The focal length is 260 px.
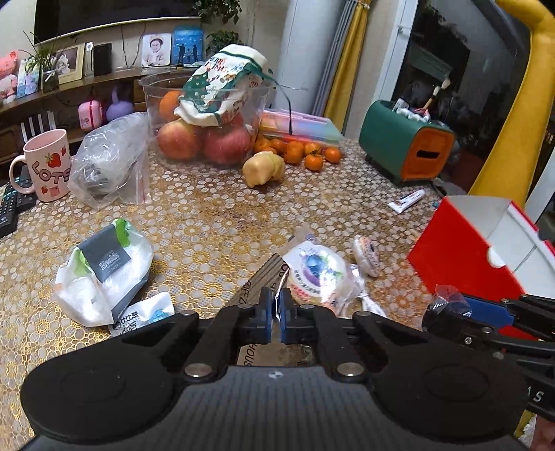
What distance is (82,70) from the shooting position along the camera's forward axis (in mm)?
1056

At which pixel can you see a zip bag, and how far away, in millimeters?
(111,163), 287 millimeters

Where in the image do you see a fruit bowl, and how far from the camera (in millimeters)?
[204,115], 353 millimeters

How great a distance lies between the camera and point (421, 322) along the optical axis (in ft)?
0.845

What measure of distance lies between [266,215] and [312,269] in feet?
0.443

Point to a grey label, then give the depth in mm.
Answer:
[104,271], 202 mm

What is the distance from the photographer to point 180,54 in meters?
1.333

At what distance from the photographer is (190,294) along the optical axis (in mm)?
245

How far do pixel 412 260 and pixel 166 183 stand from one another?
37.9 cm

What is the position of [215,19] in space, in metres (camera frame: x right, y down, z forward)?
(-0.363, -1.290, 1.161)

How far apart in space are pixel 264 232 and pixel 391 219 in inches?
8.64

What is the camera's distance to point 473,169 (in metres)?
1.938

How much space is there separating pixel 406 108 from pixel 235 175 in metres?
0.391

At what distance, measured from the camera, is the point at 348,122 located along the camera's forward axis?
159.6cm

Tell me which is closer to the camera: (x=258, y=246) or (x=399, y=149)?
(x=258, y=246)

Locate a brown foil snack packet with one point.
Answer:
(263, 278)

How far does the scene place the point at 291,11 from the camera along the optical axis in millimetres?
1167

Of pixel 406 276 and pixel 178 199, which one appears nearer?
pixel 406 276

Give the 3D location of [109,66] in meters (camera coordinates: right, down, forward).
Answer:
(-1.037, -1.033, 1.131)

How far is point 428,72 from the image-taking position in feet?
4.651

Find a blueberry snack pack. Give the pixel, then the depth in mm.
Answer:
[318, 271], 241 mm

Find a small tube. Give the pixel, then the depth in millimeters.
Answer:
(405, 201), 436 millimeters
